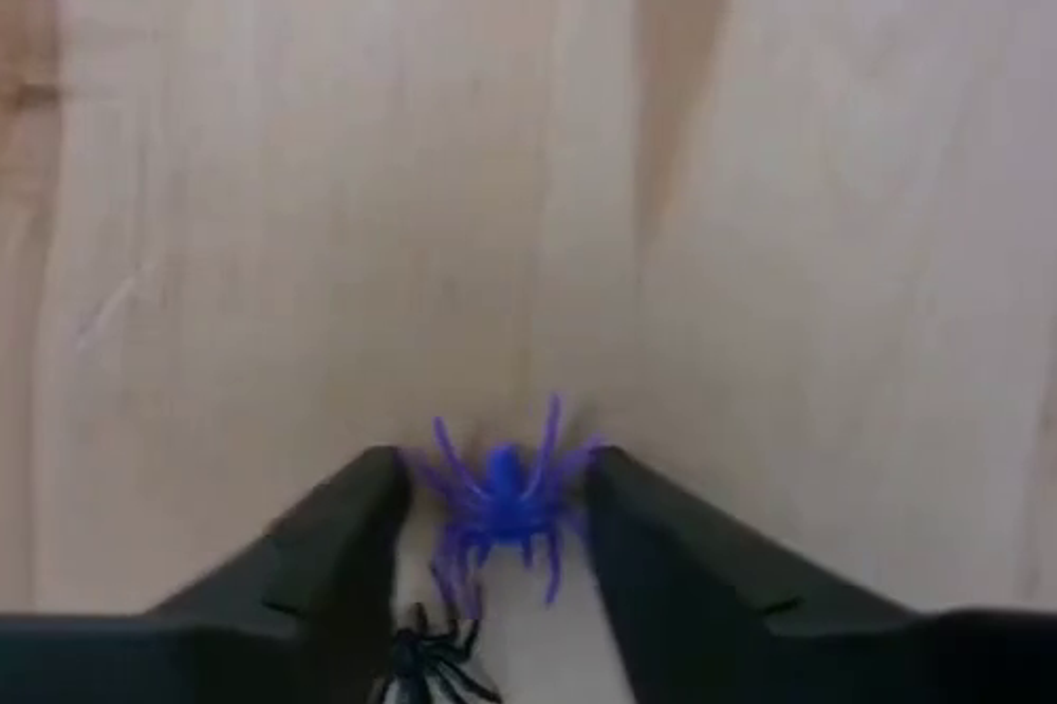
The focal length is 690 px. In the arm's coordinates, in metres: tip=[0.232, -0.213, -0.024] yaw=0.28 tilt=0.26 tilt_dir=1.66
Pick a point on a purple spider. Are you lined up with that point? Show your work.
Purple spider: at (499, 495)
Where the gripper would land: (498, 482)
Offset right in the picture ≈ -0.002 m
Offset up in the picture ≈ 0.002 m
Picture right, in the arm's axes = (cos(yaw), sin(yaw)) = (cos(0.28), sin(0.28)) = (0.961, 0.276)
Picture up, in the arm's axes = (-sin(yaw), cos(yaw)) = (-0.276, 0.961)
Move = offset right × picture right + offset up × picture up = -0.002 × (0.961, 0.276) + 0.002 × (-0.276, 0.961) = (-0.002, 0.001) m
New position = tip + move = (0.232, -0.213) + (-0.002, 0.001) = (0.230, -0.212) m
Length of the move = √((-0.002)² + 0.001²) = 0.002 m
Lined up (within 0.02 m)? 0.002 < 0.02, so yes
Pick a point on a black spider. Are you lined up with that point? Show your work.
Black spider: at (428, 675)
Where the gripper would land: (498, 482)
Offset right in the picture ≈ -0.012 m
Offset up in the picture ≈ -0.027 m
Picture right, in the arm's axes = (cos(yaw), sin(yaw)) = (cos(0.28), sin(0.28)) = (0.961, 0.276)
Picture up, in the arm's axes = (-sin(yaw), cos(yaw)) = (-0.276, 0.961)
Move = offset right × picture right + offset up × picture up = -0.012 × (0.961, 0.276) + (-0.027) × (-0.276, 0.961) = (-0.004, -0.029) m
New position = tip + move = (0.232, -0.213) + (-0.004, -0.029) = (0.228, -0.242) m
Length of the move = √((-0.004)² + (-0.029)²) = 0.029 m
Lined up (within 0.02 m)? 0.029 ≥ 0.02, so no
